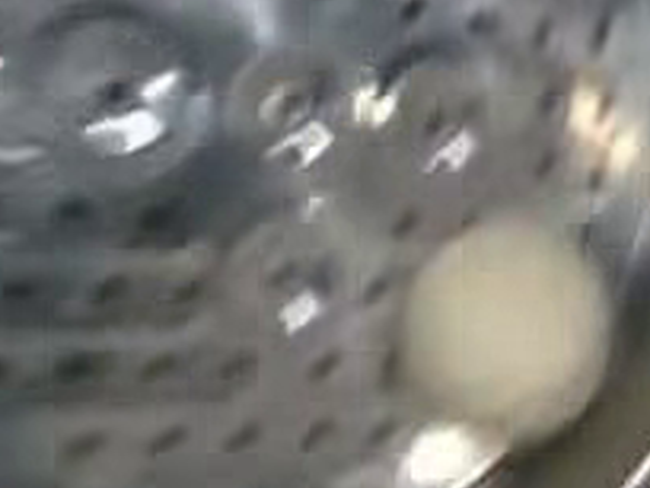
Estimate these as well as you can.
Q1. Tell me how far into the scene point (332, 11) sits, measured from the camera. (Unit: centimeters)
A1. 34.4 centimeters

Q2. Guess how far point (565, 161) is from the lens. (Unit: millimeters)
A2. 374 millimeters

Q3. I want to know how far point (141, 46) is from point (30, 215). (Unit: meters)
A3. 0.058 meters

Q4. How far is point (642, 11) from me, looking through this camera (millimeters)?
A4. 380 millimeters

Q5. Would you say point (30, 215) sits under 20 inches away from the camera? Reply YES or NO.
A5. YES

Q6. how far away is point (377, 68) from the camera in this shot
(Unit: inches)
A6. 13.8 inches

